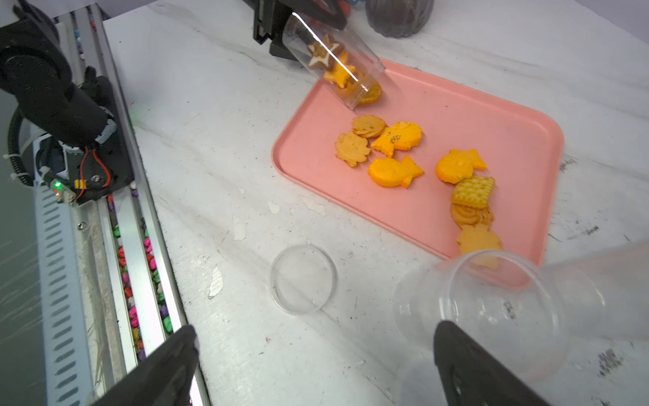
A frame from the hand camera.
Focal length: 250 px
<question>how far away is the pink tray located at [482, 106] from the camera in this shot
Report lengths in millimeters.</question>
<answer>It's about 337mm away.</answer>
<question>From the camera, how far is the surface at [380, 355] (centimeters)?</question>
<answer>Somewhere near 23.8cm.</answer>
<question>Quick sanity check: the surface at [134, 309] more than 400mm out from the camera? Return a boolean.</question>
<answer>false</answer>
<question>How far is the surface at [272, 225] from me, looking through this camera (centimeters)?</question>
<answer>That's 28.5cm.</answer>
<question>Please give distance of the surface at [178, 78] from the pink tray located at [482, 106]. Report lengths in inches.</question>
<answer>About 17.6in, straight-line.</answer>
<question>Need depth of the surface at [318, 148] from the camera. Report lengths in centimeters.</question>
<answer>Somewhere near 31.8cm.</answer>
